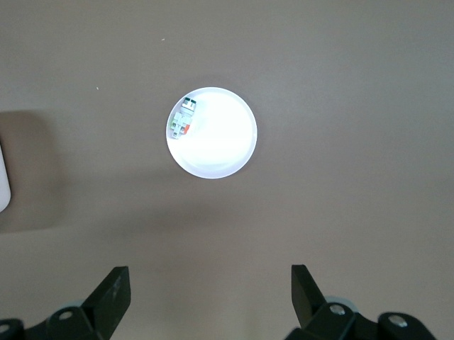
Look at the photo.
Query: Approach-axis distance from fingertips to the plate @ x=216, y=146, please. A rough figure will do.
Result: Roughly 17 inches.
